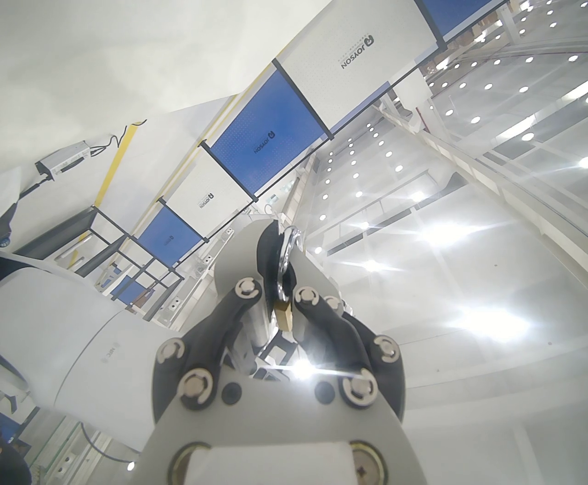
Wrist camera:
**Question:** Can you tell how far the point at x=204, y=73 is from the camera (cm)? Round it.
**Answer:** About 32 cm

**Question:** Can you tell how far the point at x=195, y=104 is from the camera (cm)? Round it.
**Answer:** About 40 cm

**Question:** Can you tell how far the point at x=121, y=417 is from the camera (cm)? Round it.
**Answer:** About 35 cm

**Question:** Can you tell how far the point at x=461, y=310 is from the camera (cm)? Round it.
**Answer:** About 455 cm

**Question:** Can you tell how far the point at x=247, y=109 is from the camera (cm)? Round it.
**Answer:** About 288 cm

**Question:** Can you tell how far the point at x=56, y=309 is from the camera (cm)? Round it.
**Answer:** About 37 cm

**Question:** Depth estimate for the point at x=246, y=188, please. (Unit: cm) Round it.
**Answer:** About 357 cm

